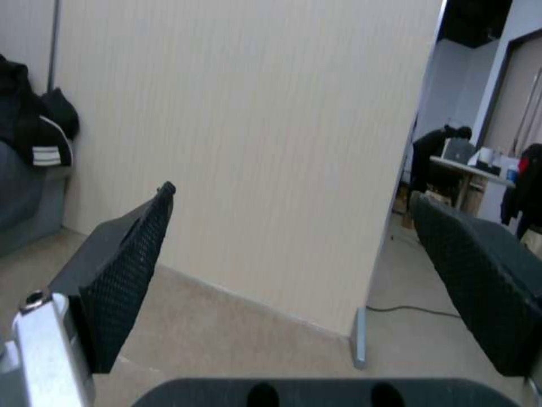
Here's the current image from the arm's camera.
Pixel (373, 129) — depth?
About 0.989 metres

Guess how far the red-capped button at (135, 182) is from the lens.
The camera can't see the red-capped button from here.

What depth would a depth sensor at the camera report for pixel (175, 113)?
About 1.029 metres

